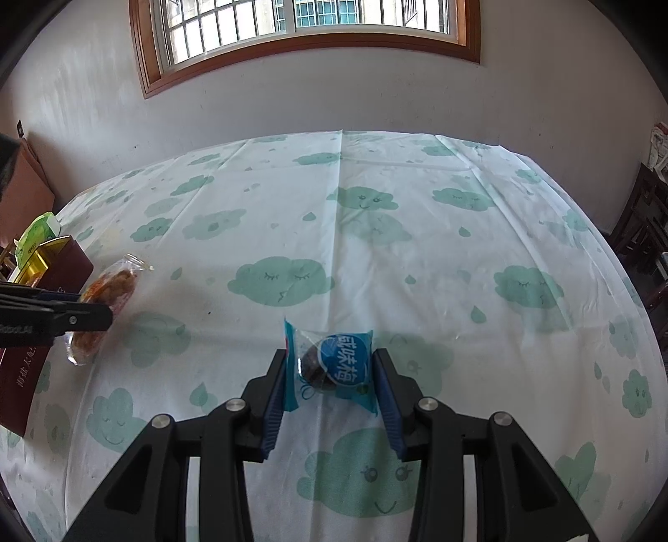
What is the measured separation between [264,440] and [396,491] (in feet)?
0.228

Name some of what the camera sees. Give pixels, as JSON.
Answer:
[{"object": "wood-framed window", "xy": [304, 37]}, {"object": "small blue-and-clear plum packet", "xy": [334, 367]}]

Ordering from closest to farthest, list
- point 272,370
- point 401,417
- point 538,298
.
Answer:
point 401,417, point 272,370, point 538,298

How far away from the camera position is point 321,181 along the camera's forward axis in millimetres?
262

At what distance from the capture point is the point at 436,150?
0.325m

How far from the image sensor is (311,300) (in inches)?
6.22

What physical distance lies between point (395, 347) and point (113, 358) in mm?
196

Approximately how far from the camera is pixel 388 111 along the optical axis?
0.853 meters

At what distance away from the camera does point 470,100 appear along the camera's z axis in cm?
74.0

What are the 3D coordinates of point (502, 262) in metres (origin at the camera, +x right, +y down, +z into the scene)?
(0.137, -0.020, 0.169)

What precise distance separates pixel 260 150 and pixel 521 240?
15.01 inches

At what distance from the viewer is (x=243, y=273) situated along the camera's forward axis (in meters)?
0.178

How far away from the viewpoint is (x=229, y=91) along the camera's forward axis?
2.656ft

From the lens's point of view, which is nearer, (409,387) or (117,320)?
(409,387)

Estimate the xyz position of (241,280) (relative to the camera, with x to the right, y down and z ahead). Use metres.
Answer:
(-0.061, -0.006, 0.174)

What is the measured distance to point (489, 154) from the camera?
13.02 inches

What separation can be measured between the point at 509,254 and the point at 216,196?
1.003 ft

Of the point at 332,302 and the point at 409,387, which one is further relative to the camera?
the point at 332,302
